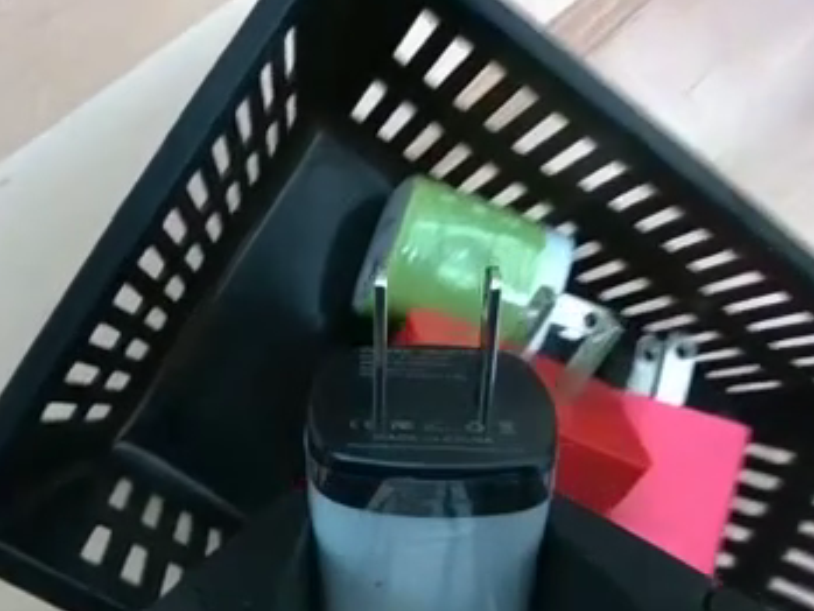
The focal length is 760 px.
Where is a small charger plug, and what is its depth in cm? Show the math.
Position in the image: (430, 437)
Edge pixels: (309, 474), (553, 474)
Apparent span = 553 - 309 = 244 px
Physical span ≈ 2.8 cm
Depth = focal length · physical span / apparent span = 760 · 2.8 / 244 = 8.7 cm
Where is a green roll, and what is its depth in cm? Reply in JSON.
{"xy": [446, 234], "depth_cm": 14.0}
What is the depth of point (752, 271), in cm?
13.8
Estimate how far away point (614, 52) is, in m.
0.18
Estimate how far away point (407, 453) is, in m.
0.08
